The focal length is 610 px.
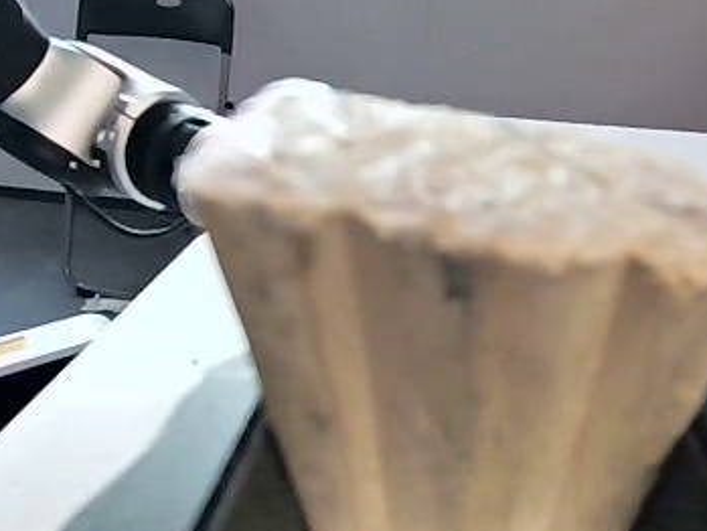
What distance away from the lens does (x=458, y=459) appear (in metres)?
0.061

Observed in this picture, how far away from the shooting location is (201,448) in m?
0.064

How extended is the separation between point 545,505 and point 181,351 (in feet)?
1.285

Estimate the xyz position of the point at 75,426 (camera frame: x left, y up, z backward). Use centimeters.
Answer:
(15.6, -9.3, -37.2)

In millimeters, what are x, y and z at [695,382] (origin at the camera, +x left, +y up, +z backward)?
(-34, -12, -57)

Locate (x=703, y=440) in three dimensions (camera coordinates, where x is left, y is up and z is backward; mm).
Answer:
(-35, -18, -56)

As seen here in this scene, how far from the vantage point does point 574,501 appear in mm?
63

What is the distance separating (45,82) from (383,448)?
368 mm

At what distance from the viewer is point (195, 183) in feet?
0.201

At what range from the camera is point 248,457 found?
63 mm

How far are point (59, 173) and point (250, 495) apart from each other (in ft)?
1.208

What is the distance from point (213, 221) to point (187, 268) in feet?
1.588

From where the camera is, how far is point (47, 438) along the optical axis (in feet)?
1.200

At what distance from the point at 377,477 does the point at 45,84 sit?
367 millimetres

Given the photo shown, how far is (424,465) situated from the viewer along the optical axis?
0.206ft

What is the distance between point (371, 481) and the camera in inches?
2.59

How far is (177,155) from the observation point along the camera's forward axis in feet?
1.205
